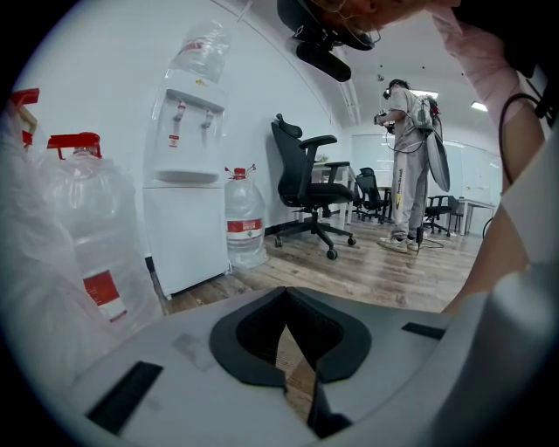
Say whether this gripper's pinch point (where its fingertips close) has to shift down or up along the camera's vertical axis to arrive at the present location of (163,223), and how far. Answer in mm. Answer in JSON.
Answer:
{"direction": "up", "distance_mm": 49}

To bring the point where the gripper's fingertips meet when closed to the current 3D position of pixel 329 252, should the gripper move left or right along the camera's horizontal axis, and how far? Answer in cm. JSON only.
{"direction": "right", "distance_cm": 27.4}

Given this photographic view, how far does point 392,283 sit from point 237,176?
0.923m

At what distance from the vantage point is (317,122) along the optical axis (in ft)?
5.841

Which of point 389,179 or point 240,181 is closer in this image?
point 240,181

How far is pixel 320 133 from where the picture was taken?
188.5cm

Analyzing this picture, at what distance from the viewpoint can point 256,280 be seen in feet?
1.758

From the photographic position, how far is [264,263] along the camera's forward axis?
0.696 m

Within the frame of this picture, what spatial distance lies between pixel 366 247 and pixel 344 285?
60.6cm

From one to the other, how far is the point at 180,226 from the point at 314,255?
2.381 feet

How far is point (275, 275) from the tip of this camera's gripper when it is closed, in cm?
51.5

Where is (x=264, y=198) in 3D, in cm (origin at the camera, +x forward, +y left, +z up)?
(108.9, 15.6, 20.2)

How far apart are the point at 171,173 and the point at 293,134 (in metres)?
1.156

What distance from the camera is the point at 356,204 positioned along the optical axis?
9.535 feet

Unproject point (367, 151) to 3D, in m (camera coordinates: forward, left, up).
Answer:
(3.026, -2.332, 1.974)

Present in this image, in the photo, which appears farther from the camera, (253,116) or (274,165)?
(274,165)

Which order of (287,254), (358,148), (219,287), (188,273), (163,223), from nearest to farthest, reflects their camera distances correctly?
(163,223) < (188,273) < (219,287) < (287,254) < (358,148)

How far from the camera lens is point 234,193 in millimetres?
596

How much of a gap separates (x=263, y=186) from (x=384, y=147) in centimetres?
376.7

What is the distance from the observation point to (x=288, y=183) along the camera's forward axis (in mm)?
970

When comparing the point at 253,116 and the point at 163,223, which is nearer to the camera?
the point at 163,223

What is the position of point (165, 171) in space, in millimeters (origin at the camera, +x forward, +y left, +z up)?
(298, 345, 151)

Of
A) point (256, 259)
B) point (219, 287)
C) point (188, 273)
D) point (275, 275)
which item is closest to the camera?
point (188, 273)

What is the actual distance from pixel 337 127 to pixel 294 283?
3736 millimetres

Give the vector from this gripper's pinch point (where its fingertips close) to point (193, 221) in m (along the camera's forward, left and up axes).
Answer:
(0.295, 0.317, 0.058)

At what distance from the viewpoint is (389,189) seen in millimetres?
2354

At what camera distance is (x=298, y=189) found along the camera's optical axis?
850mm
